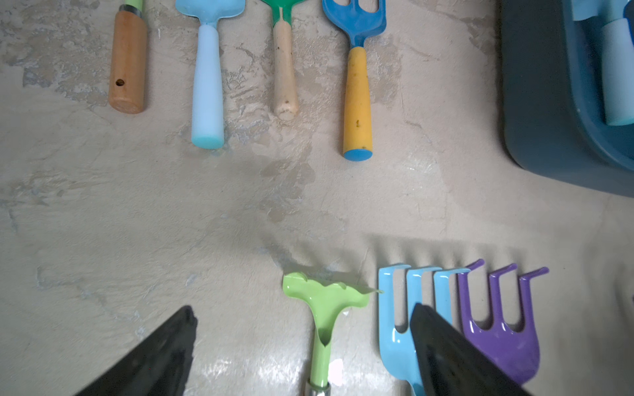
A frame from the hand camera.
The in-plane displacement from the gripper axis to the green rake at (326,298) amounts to 1.4 cm right and 6.3 cm down.
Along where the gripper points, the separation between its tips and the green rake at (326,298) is 6.1 cm.
